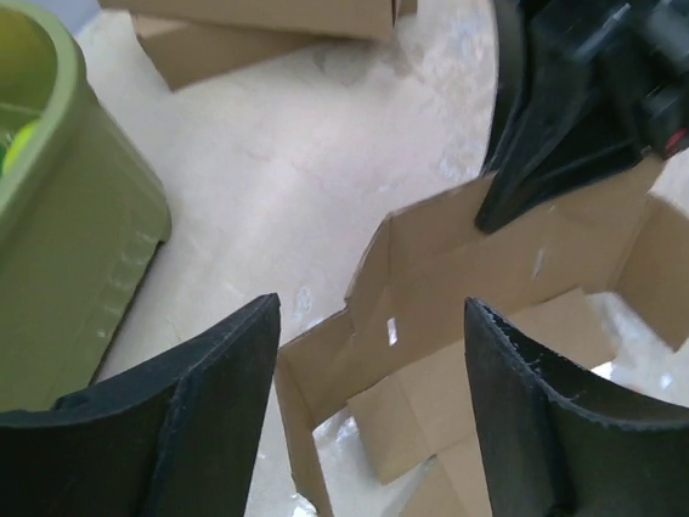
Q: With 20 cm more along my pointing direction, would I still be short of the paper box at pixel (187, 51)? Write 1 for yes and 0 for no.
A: 1
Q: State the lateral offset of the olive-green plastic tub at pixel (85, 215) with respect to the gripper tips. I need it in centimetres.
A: 17.1 cm left.
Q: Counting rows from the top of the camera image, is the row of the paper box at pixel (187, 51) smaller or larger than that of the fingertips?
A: Smaller.
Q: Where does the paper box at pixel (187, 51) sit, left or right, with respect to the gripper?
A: Left.
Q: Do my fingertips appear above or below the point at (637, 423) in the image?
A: Above.
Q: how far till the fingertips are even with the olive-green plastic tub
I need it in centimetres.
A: 10.7 cm.
